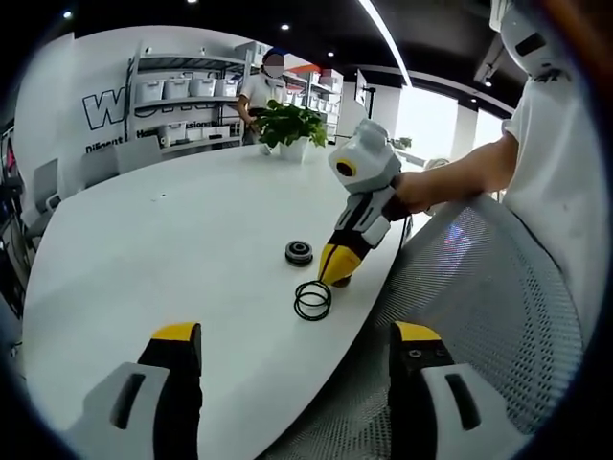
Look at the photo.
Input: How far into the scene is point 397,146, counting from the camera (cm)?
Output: 392 centimetres.
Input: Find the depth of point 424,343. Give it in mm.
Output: 77 millimetres.
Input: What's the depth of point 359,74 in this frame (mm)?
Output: 1578 millimetres.
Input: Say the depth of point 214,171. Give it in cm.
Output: 71 centimetres.
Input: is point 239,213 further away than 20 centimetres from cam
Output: Yes.
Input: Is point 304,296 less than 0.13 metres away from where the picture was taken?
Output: No.
